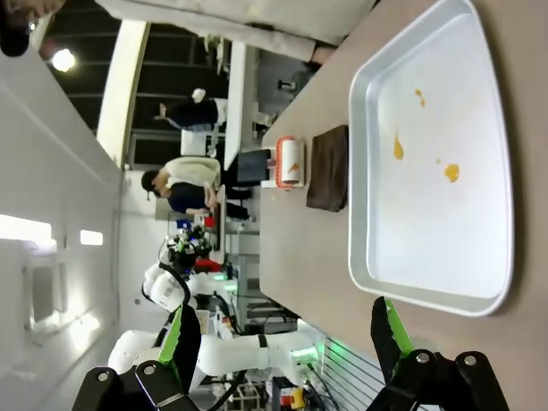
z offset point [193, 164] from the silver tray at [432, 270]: 2.27m
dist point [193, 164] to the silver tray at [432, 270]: 2.46m
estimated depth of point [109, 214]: 5.02m
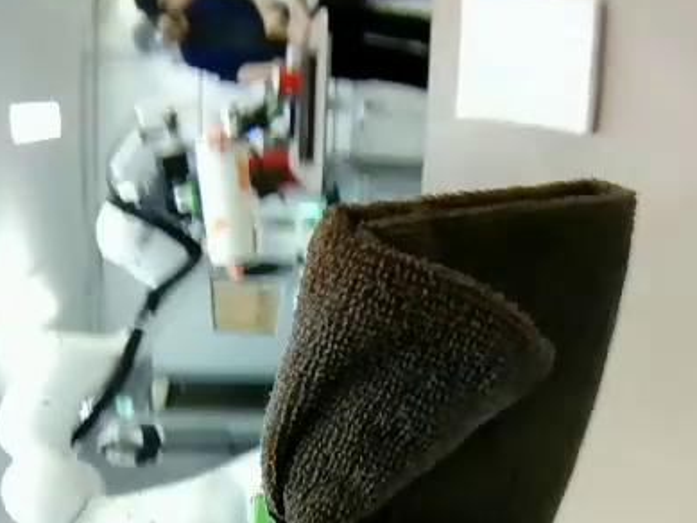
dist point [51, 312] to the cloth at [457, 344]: 4.79m
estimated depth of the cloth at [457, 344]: 0.11m
